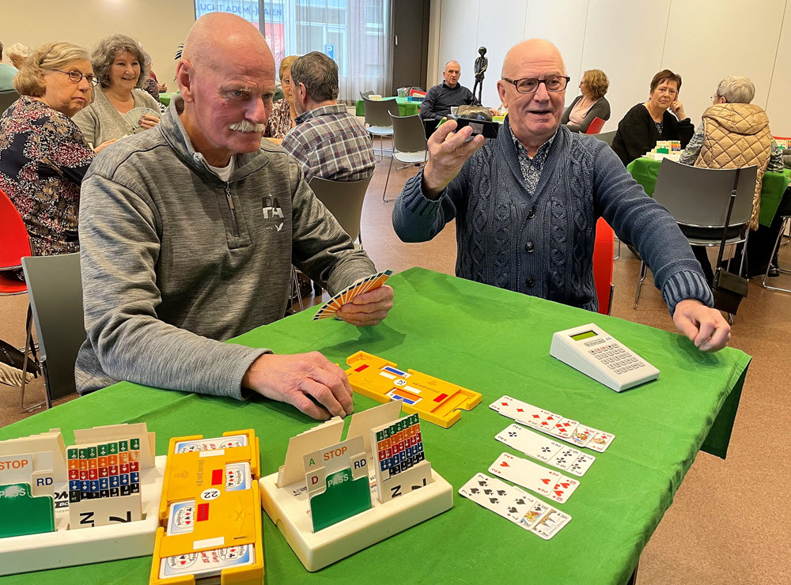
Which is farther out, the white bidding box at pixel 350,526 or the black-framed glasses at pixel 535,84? black-framed glasses
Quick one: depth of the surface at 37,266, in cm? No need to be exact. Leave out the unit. 161
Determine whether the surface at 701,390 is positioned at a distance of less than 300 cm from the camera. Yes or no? Yes.
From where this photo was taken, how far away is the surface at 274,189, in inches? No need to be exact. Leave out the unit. 63
